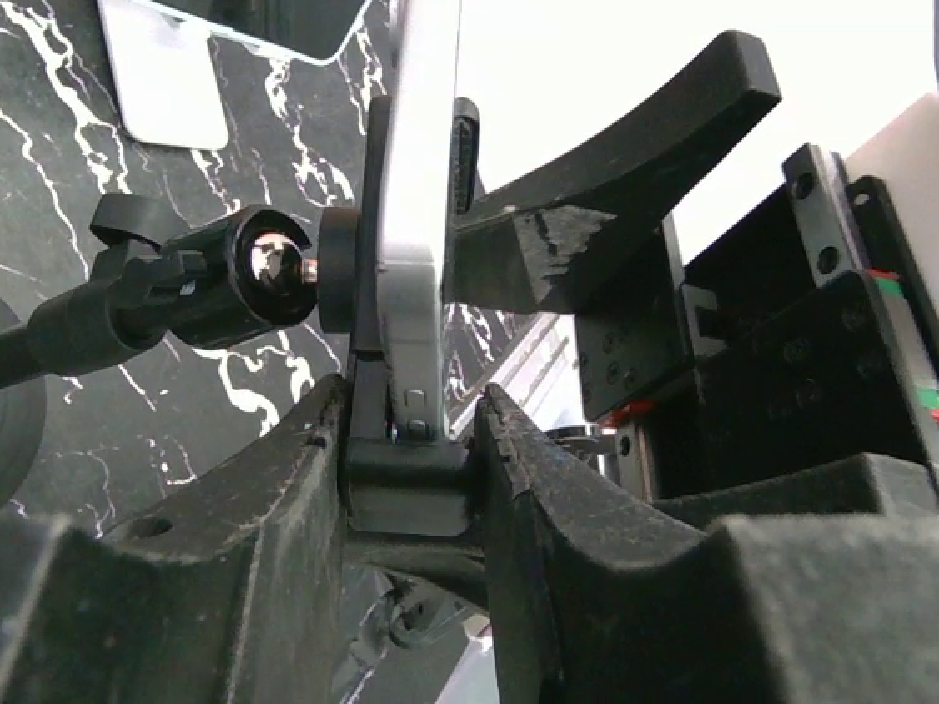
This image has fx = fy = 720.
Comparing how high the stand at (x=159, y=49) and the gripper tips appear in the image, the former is higher.
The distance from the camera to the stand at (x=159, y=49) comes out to 38.7 centimetres.
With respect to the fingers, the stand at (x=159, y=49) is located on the left.
